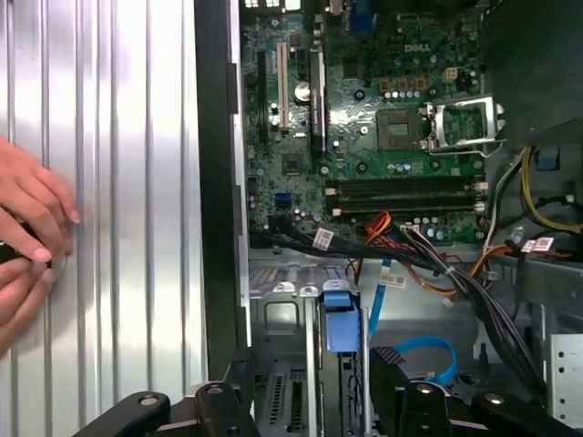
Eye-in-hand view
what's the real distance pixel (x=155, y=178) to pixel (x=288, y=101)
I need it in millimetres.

170 mm

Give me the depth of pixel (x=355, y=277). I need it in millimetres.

327 mm

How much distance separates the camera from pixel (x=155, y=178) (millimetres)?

402 mm

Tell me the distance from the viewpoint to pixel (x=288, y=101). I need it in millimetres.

369 mm

